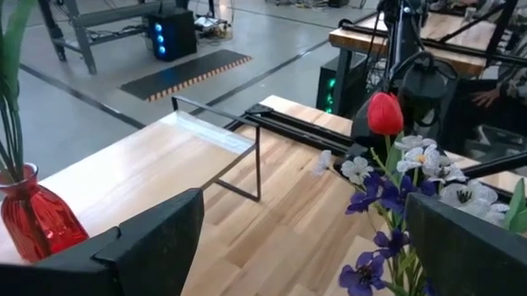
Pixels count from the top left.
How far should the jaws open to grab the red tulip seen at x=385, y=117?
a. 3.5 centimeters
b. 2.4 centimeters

a. 3.5 centimeters

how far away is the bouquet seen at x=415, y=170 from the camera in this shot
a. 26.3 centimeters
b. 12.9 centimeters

a. 26.3 centimeters

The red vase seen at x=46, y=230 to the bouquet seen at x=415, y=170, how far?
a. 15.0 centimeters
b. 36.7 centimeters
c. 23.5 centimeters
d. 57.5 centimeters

b. 36.7 centimeters

